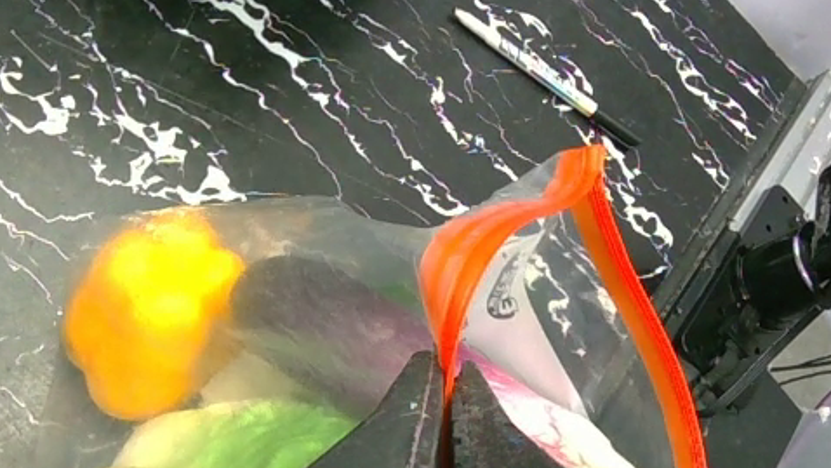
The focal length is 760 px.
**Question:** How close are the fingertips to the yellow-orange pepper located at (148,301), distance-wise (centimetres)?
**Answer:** It measures 17.3 cm.

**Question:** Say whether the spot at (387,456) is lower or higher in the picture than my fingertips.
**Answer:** In the picture, the spot at (387,456) appears lower than the fingertips.

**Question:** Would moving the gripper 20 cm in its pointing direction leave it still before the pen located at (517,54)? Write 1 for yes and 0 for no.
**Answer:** 1

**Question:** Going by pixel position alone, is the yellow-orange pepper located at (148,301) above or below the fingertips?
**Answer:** In the image, the yellow-orange pepper located at (148,301) is above the fingertips.

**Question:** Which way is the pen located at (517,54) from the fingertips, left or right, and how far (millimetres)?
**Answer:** Just about 42 mm right.

